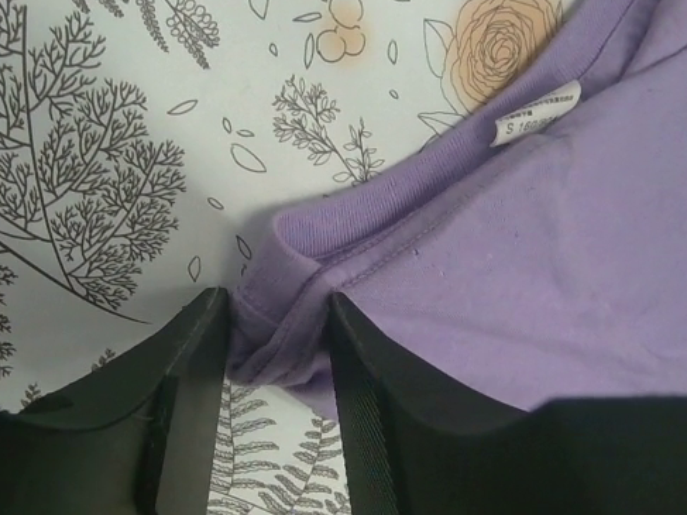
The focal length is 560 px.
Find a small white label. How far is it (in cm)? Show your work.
Pixel: (539, 112)
Opposite edges: (495, 136), (580, 92)
Size in the image = sqrt((580 - 495)^2 + (136 - 92)^2) = 96 px
Real size: about 2.7 cm
Depth = focal length * real size / size in the image = 560 * 2.7 / 96 = 15.8 cm
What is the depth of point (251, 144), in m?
0.142
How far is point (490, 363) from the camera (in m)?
0.179
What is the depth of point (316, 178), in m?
0.150
